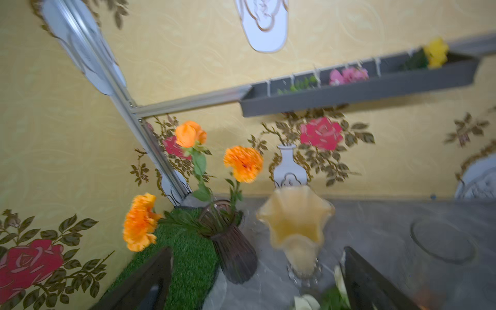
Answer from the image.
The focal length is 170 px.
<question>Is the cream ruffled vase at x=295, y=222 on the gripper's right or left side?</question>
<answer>right</answer>
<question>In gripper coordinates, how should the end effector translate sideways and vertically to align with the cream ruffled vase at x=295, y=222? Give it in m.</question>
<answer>0.093 m right; 0.219 m down</answer>
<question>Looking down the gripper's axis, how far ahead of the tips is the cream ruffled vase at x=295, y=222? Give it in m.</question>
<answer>0.232 m</answer>
